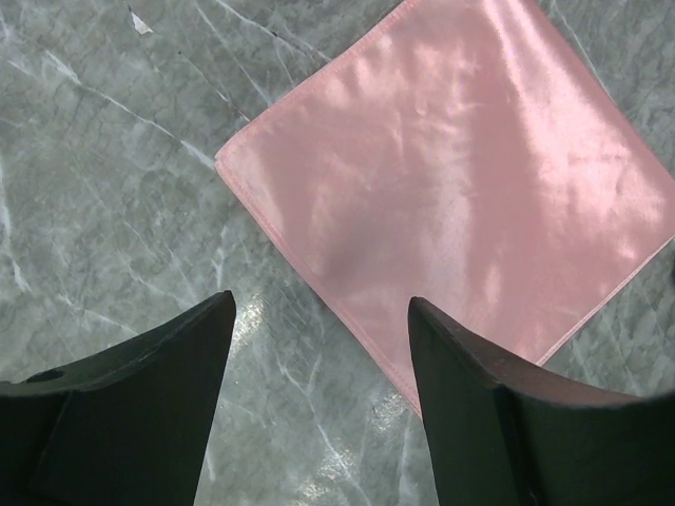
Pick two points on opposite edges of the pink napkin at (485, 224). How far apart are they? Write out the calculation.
Physical size ≈ 25.6 cm
Endpoints: (347, 50), (572, 334)
Size in the image = √((572 - 347)² + (334 - 50)²) = 362 px
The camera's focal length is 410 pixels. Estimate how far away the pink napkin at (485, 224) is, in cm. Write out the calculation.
Distance from the camera = focal length · physical size / size in the image = 410 · 25.6 / 362 = 29.0 cm
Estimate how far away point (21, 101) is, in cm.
27.5
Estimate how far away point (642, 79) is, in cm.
30.3
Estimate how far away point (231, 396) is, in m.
0.276
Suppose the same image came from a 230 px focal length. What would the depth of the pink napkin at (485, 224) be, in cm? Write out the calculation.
Distance from the camera = focal length · physical size / size in the image = 230 · 25.6 / 362 = 16.3 cm
